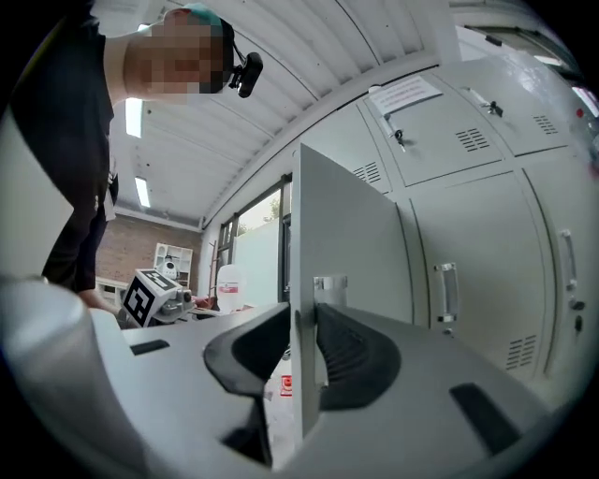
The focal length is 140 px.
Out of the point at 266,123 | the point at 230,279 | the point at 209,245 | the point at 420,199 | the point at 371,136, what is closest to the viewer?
the point at 420,199

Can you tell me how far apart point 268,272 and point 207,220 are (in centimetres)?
314.6

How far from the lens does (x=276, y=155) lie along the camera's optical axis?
1.710m

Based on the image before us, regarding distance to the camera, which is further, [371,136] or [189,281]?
[189,281]

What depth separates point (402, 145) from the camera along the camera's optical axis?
0.276 metres

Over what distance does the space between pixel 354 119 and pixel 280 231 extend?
1.398m

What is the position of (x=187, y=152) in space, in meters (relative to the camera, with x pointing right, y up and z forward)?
(-1.699, 1.254, 1.583)

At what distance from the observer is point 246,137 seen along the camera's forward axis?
5.253 feet

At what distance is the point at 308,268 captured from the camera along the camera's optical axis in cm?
11.7

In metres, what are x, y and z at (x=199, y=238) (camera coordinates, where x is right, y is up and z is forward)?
(-3.094, -0.066, 3.762)

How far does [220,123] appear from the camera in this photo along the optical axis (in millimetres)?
1303

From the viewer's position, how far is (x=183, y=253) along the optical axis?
335.7cm

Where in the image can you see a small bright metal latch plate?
(328, 282)

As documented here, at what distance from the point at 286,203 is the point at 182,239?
3.697 m

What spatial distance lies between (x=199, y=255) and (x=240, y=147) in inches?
134.00

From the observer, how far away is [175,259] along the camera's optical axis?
10.382ft

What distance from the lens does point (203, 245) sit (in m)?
3.704

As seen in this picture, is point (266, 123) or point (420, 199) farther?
point (266, 123)
